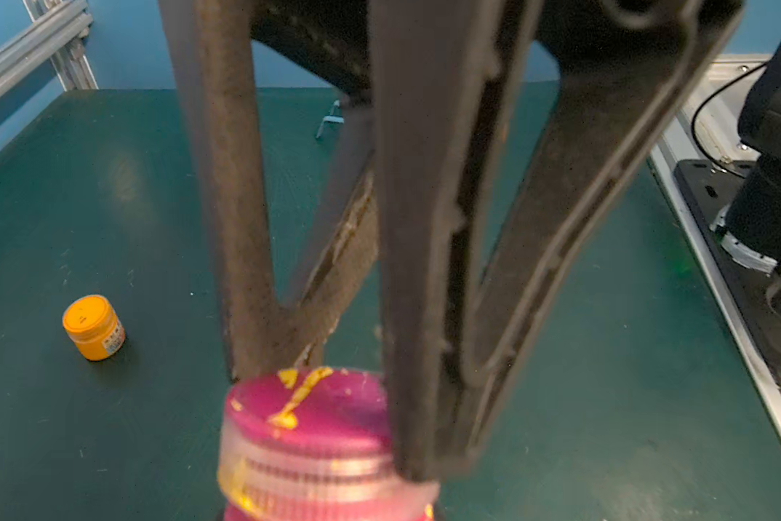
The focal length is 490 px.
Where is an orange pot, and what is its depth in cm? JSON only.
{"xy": [94, 326], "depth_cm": 33.7}
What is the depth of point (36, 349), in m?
0.365
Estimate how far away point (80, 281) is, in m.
0.411
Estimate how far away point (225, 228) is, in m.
0.085
